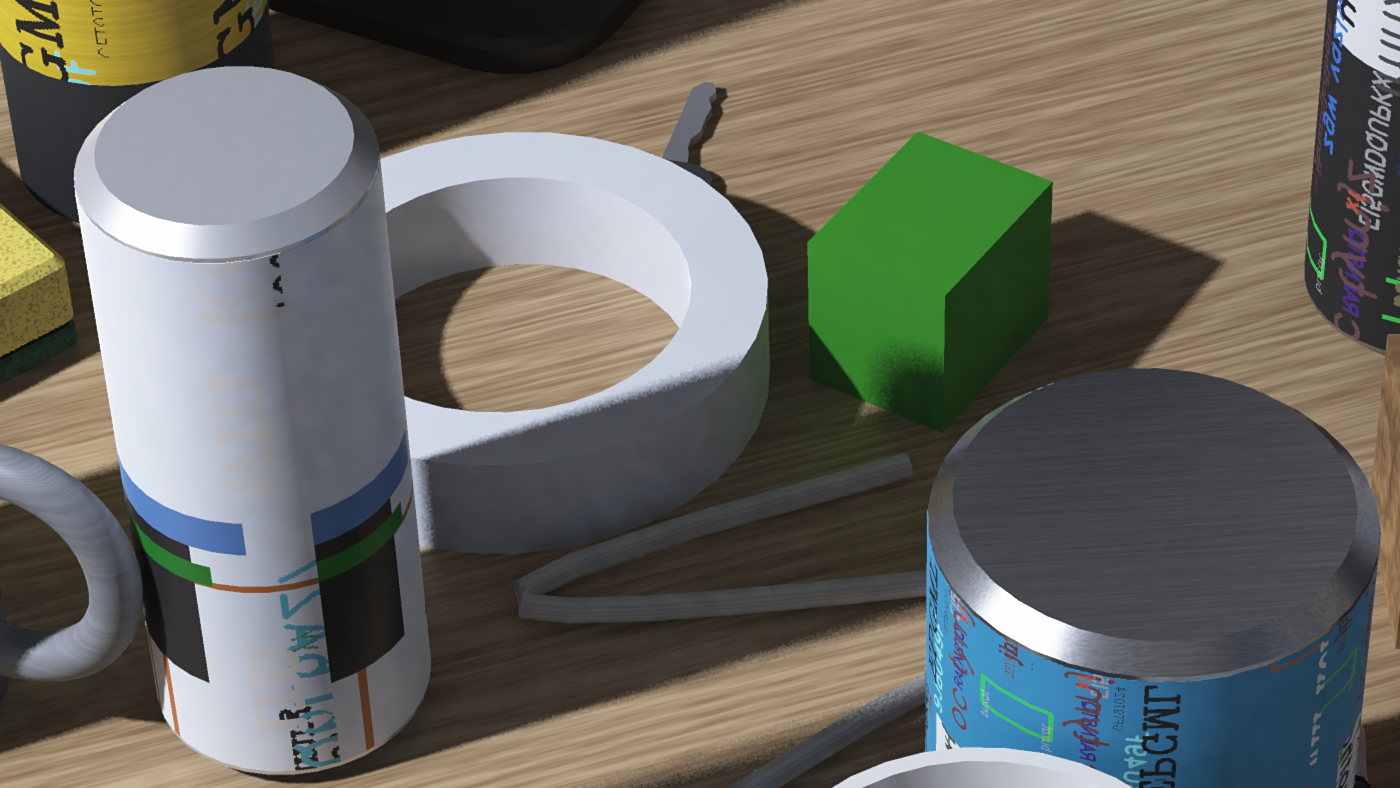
* **pixel (213, 4) camera depth:** 0.887 m
* **the can at (259, 414) vs the block at (929, 280) farther:** the block
* **camera-to-pixel (634, 280) distance:** 0.894 m
